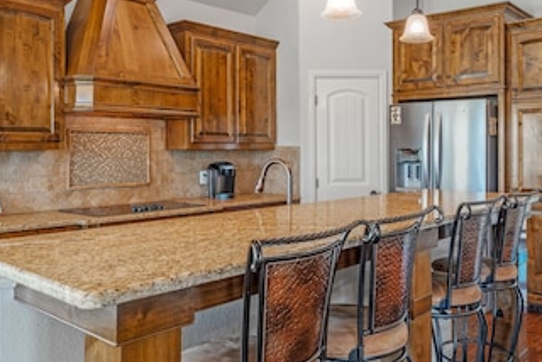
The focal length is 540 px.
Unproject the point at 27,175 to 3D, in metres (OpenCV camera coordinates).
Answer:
(-1.74, -0.05, 3.98)

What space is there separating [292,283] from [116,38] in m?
3.04

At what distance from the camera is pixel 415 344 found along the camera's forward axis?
2.15 meters

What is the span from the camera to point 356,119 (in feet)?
16.7

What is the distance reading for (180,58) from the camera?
14.3ft

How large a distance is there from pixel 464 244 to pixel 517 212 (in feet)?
1.81

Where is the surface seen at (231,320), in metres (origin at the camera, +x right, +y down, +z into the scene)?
(-0.15, 0.53, 2.12)

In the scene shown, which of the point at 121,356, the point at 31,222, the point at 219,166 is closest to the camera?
the point at 121,356

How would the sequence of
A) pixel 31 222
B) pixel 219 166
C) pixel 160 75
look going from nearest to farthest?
pixel 31 222
pixel 160 75
pixel 219 166

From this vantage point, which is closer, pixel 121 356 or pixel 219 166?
pixel 121 356

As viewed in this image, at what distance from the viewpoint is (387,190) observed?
4.95 meters

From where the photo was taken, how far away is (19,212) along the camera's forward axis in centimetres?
393

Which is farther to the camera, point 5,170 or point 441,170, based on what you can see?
point 441,170

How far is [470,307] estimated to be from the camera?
244cm

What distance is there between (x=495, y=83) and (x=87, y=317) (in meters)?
3.98

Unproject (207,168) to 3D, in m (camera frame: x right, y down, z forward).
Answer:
(-0.59, -0.13, 5.10)

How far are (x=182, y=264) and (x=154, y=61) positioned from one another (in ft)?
9.96

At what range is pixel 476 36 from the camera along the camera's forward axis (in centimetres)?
444

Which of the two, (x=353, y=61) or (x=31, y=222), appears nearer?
(x=31, y=222)

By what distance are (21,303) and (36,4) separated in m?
2.70

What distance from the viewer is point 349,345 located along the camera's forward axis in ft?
6.13

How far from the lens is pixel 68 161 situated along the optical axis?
4197mm

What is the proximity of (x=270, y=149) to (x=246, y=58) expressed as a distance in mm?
952
